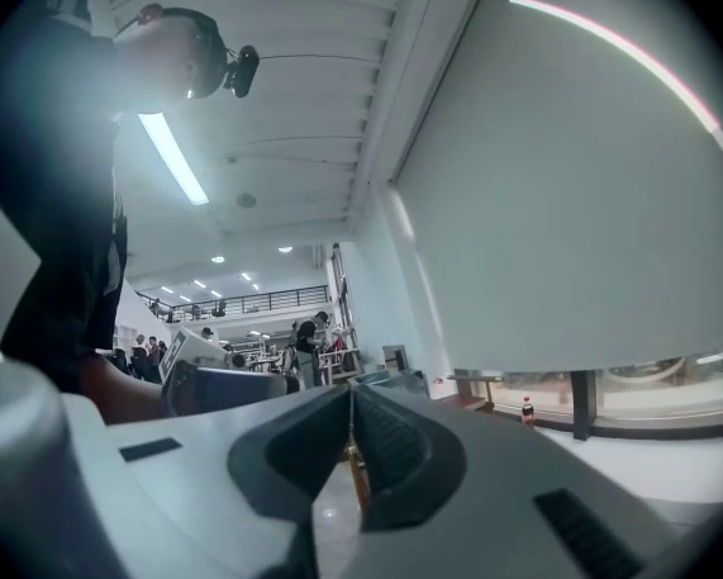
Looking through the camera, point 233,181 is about 1.64m away.
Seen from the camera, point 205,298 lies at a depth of 3.71m.
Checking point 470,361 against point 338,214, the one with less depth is point 470,361.
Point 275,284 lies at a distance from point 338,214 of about 2.35m.
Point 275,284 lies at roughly 4.07m from the camera.
